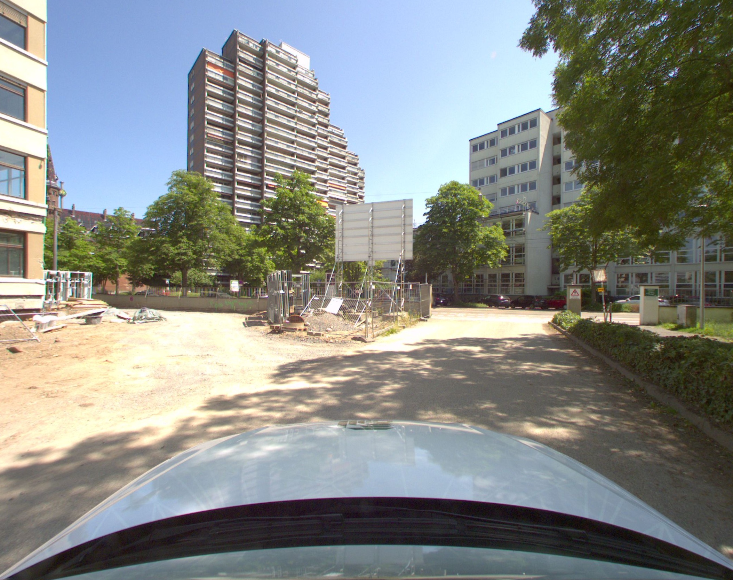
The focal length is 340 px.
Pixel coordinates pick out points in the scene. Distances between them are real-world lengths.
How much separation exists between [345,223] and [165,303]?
17.5m

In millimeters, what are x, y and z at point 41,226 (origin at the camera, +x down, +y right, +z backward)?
(-3512, -18410, -18774)

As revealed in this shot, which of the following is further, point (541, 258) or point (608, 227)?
point (541, 258)

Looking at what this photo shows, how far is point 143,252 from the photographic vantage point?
2967 centimetres

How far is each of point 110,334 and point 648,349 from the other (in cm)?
1552

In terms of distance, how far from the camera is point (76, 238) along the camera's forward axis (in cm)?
3990

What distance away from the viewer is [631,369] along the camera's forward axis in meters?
6.02

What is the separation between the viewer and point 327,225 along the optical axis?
25.6 metres

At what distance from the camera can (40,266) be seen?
18.8 m

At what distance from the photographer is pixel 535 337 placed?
11487 mm

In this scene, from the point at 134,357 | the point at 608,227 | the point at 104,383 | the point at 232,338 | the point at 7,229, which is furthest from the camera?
the point at 7,229

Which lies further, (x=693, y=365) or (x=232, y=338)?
(x=232, y=338)

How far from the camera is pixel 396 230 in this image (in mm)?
20106

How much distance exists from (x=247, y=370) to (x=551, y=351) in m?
7.51

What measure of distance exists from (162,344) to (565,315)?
1569 centimetres

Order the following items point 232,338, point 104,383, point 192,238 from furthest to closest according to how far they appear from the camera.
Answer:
point 192,238 → point 232,338 → point 104,383

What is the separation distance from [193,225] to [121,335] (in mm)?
23384

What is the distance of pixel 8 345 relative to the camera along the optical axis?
9379mm

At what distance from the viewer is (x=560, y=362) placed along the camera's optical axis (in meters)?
7.51

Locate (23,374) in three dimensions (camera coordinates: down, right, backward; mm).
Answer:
(1533, -6281, -6054)

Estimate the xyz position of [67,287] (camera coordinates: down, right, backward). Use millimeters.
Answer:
(-149, -19924, -22087)

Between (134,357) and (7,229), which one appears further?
(7,229)

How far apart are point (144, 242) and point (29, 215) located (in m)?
14.1
